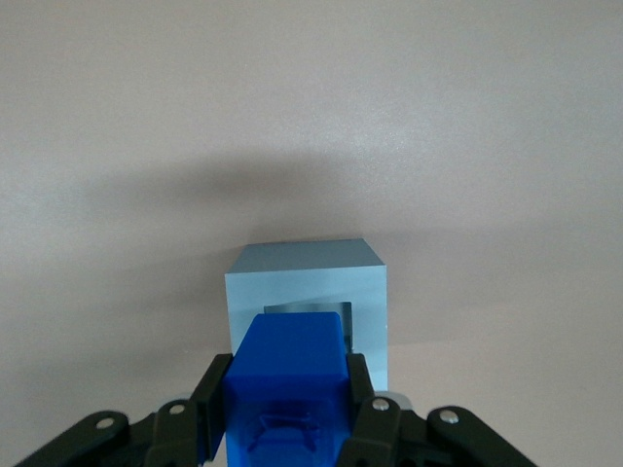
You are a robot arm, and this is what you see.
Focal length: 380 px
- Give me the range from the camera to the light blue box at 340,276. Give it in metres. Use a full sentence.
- In camera coordinates, the light blue box at 340,276 has a depth of 0.216 m.
